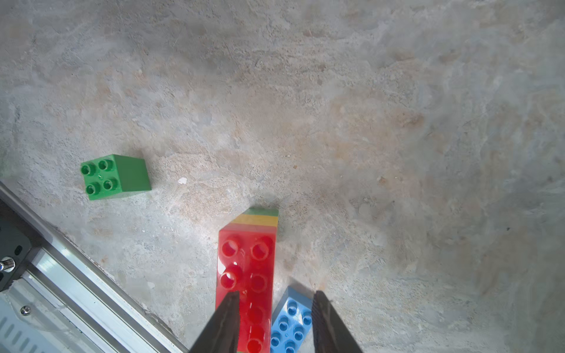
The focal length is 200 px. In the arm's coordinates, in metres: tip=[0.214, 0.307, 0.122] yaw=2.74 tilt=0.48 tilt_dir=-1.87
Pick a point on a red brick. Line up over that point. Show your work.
Red brick: pixel (246, 275)
Where the gripper would land: (282, 240)
Offset right in the image ≈ -0.019 m
Offset up in the image ≈ 0.002 m
Image right, in the arm's axes = (cos(yaw), sin(yaw)) = (cos(2.74), sin(2.74)) = (-0.920, 0.391)
Image up, in the arm's axes = (-sin(yaw), cos(yaw)) = (-0.391, -0.920)
Move = offset right · image right + offset up · image up = -0.019 · (-0.920, 0.391) + 0.002 · (-0.391, -0.920) = (0.017, -0.009) m
Target = tip + move = (0.214, 0.307) + (0.017, -0.009) = (0.231, 0.298) m
Length of the move = √(0.017² + (-0.009)²) = 0.019 m
Already lined up (within 0.02 m)? 0.019 < 0.02, so yes
